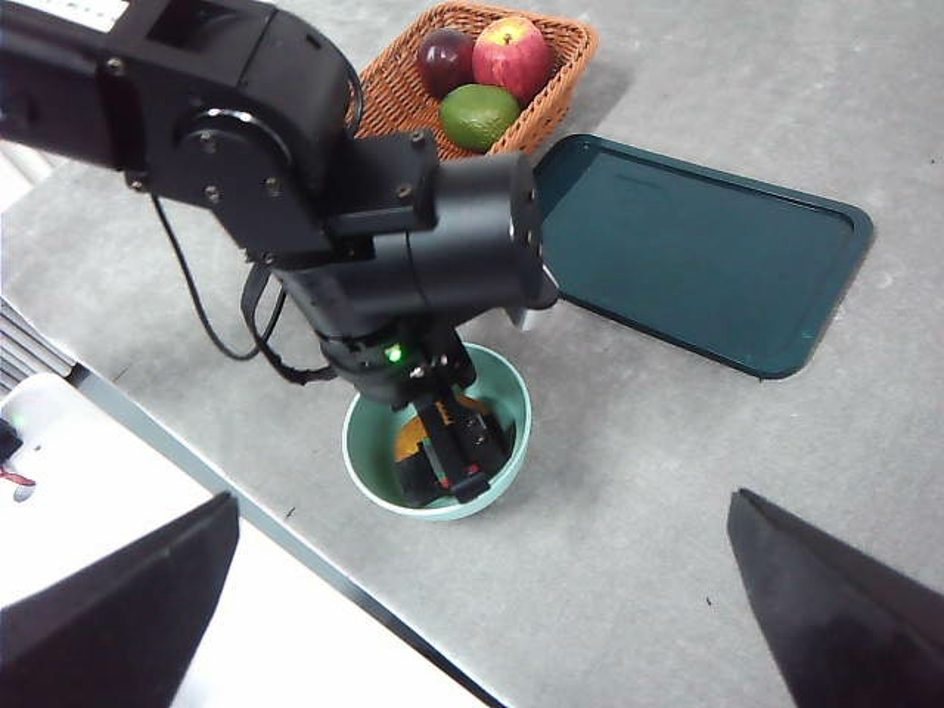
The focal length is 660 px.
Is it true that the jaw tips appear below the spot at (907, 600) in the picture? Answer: No.
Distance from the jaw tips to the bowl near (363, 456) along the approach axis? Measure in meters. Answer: The fingertips would draw level with the bowl near (363, 456) after a forward move of 0.265 m.
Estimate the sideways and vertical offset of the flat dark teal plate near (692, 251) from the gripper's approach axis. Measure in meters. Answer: To center the flat dark teal plate near (692, 251) on the tool axis, the gripper moves 0.158 m to the right and 0.040 m down.
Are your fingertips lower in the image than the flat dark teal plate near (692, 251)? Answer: Yes.
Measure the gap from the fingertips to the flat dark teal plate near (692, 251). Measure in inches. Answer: The distance separating the flat dark teal plate near (692, 251) from the fingertips is 16.8 in.
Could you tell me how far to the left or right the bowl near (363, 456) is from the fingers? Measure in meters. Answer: The lateral move that lines the hand up with the bowl near (363, 456) is 0.077 m to the left.
